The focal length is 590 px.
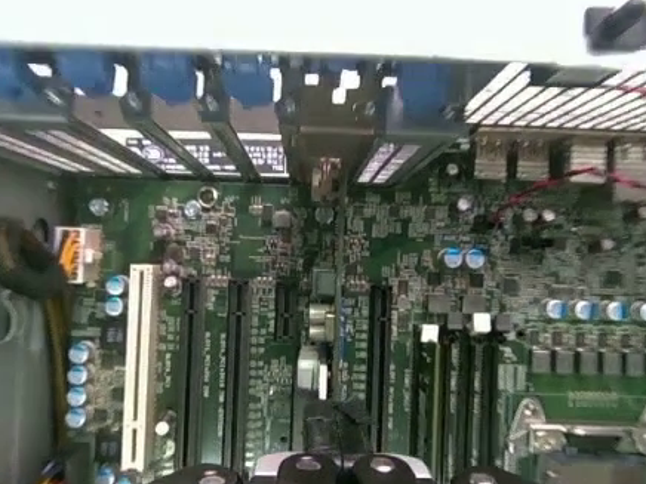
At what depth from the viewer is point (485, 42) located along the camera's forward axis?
0.362 feet

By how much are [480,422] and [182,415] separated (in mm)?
129

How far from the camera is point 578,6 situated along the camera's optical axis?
0.111 m

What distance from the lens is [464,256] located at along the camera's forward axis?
0.258 m

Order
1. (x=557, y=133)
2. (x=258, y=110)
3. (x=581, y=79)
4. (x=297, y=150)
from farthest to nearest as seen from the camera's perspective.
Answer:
(x=557, y=133) → (x=297, y=150) → (x=258, y=110) → (x=581, y=79)

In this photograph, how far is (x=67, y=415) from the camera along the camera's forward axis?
0.804 feet

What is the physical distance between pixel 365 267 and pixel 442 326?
0.136ft

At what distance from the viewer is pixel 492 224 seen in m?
0.255

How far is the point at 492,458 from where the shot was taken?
0.255 metres

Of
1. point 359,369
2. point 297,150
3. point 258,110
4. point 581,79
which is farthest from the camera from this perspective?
point 359,369

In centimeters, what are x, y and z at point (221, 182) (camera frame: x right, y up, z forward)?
(-4.5, 2.6, 25.7)

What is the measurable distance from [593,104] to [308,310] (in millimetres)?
133

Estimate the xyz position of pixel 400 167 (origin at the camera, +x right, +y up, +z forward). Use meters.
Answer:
(0.028, 0.027, 0.211)

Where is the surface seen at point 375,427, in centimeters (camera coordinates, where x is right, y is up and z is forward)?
(2.3, -8.0, 25.2)

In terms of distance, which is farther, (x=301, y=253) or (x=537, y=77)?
(x=301, y=253)

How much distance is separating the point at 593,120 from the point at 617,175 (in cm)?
3.4

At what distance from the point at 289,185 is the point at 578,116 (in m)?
0.119

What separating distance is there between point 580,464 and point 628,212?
0.370 feet

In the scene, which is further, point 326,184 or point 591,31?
point 326,184

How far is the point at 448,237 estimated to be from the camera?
0.260m

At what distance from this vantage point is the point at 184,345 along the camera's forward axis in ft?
0.828

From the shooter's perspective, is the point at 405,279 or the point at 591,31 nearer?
the point at 591,31

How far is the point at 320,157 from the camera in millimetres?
193
